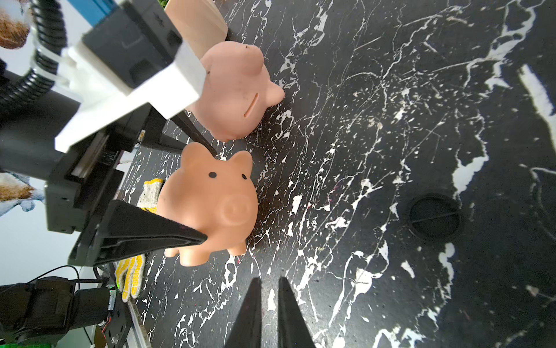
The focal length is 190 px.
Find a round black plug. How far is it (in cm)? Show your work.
Location: (434, 216)
Edges: (433, 240), (437, 193)
Size in the image = sqrt((437 - 433)^2 + (240 - 193)^2) = 47 px
Physical size: about 3.4 cm
Depth = focal length * physical size / size in the image = 190 * 3.4 / 47 = 13.7 cm
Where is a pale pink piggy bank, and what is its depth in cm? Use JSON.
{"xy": [234, 90], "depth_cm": 22.9}
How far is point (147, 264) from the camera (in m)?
0.379
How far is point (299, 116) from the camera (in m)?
0.256
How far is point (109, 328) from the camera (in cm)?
37.8
